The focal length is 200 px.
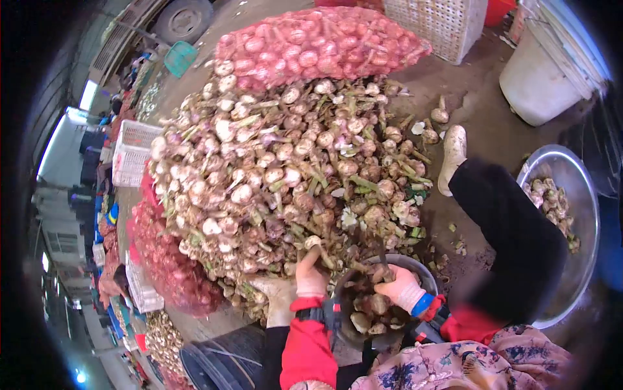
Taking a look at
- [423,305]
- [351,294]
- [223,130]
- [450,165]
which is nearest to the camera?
[423,305]

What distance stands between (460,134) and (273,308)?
821 mm

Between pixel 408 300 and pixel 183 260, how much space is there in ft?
2.732

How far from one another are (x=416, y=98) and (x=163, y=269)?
1.229 metres

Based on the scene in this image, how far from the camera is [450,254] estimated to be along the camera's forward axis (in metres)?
0.562

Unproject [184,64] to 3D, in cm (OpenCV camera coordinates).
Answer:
(-168.5, -156.9, 145.3)

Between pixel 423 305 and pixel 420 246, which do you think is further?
pixel 420 246

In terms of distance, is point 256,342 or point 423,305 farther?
point 256,342

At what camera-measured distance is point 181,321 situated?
3.692 feet

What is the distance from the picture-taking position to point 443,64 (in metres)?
0.619

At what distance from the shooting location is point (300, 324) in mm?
357

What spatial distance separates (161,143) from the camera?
0.364 meters

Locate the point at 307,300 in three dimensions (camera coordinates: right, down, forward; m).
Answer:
(-0.049, 0.214, 0.393)

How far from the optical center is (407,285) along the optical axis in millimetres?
364

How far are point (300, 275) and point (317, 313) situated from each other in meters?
0.097

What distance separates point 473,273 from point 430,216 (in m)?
0.273

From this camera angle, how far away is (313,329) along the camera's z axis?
0.351 m

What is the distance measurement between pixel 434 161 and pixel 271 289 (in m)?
0.704

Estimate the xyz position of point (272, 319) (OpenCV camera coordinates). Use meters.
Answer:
(-0.179, 0.372, 0.533)

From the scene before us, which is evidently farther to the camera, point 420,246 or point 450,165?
point 420,246

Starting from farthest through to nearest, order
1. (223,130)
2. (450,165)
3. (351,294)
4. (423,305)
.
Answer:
1. (351,294)
2. (450,165)
3. (223,130)
4. (423,305)

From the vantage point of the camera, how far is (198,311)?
697 mm

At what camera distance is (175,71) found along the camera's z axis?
5.071 feet
